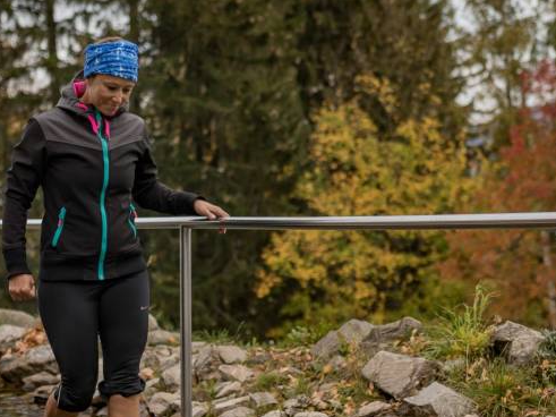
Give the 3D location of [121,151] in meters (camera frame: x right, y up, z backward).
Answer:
(-0.63, 0.23, -3.99)

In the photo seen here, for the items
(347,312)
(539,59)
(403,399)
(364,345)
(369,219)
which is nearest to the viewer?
(369,219)

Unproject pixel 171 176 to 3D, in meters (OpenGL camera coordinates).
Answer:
(-2.16, 0.65, -20.04)

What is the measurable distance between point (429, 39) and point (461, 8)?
2307mm

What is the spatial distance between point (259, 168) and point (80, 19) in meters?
4.82

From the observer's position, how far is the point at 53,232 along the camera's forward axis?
12.9ft

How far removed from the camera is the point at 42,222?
13.5 feet

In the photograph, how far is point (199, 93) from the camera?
2057cm

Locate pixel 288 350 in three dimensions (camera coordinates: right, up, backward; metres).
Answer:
(0.08, -1.05, -7.21)

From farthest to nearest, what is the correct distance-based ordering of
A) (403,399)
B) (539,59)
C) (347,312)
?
(539,59), (347,312), (403,399)

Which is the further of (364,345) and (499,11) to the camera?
(499,11)

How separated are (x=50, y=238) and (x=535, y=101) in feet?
52.7

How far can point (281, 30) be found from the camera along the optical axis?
2134 centimetres

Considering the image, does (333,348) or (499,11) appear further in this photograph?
(499,11)

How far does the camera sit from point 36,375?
7.65m

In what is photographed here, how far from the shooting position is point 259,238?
20477mm

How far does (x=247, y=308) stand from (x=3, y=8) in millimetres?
8060

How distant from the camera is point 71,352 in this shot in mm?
4007

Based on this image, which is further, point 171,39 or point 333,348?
point 171,39

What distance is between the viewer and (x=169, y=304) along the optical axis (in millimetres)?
18737

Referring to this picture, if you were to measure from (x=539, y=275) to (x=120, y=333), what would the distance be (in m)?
12.9

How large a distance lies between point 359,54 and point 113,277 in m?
18.5

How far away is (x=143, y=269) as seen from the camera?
415cm
